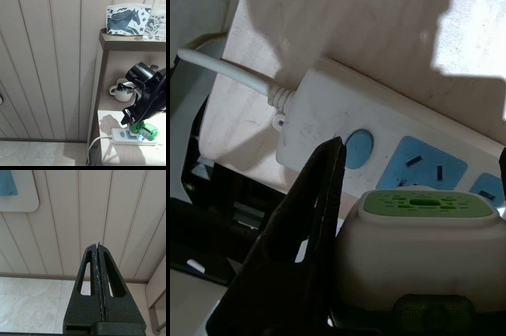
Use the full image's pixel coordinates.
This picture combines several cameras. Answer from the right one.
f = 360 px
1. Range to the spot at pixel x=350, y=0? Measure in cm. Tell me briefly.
I'd estimate 19.6cm.
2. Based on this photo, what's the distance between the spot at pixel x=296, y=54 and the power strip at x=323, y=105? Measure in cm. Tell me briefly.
Roughly 3.6cm.
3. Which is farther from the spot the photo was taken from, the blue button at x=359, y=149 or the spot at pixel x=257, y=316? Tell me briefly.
The blue button at x=359, y=149 lies farther out.
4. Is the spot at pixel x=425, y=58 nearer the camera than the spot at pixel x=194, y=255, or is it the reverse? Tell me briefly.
The spot at pixel x=425, y=58 sits closer.
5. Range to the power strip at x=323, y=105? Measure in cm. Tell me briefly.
Maybe 19.9cm.
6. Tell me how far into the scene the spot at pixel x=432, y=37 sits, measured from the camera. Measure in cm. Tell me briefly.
The camera is 19.5cm from the spot at pixel x=432, y=37.
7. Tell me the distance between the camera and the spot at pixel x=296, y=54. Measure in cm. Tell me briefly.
Around 21.1cm.
